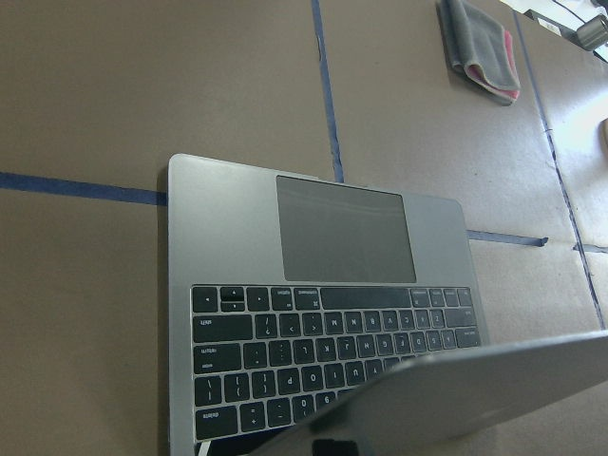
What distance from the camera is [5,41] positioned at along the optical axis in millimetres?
278

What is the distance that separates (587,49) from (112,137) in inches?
37.90

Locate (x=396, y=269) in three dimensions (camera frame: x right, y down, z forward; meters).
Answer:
(0.081, 0.034, 0.389)

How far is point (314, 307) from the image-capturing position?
1.087 feet

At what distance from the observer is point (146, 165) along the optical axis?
0.303 meters

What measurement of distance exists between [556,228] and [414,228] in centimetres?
27.3

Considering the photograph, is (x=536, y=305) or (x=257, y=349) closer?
(x=257, y=349)

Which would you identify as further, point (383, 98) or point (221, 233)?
point (383, 98)

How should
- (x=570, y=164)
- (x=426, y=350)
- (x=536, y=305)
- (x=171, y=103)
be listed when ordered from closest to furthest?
(x=171, y=103) < (x=426, y=350) < (x=536, y=305) < (x=570, y=164)

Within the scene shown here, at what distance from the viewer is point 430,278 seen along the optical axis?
0.408 meters

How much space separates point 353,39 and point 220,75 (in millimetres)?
179

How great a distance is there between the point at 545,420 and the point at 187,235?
0.405m

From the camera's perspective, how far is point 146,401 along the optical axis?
0.851 ft

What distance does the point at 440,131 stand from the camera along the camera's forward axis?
0.501 m

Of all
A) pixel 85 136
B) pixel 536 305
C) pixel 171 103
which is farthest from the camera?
pixel 536 305

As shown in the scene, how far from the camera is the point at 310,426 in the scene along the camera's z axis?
0.165 m

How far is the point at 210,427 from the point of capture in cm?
26.6

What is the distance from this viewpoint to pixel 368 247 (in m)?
0.379

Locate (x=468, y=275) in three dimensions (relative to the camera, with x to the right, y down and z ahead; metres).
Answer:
(0.163, 0.044, 0.440)

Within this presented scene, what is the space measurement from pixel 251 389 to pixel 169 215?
0.413 feet

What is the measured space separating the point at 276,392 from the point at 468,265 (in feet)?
0.810

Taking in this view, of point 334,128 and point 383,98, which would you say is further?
point 383,98

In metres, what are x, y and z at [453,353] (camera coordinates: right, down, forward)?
(0.049, 0.041, 0.145)
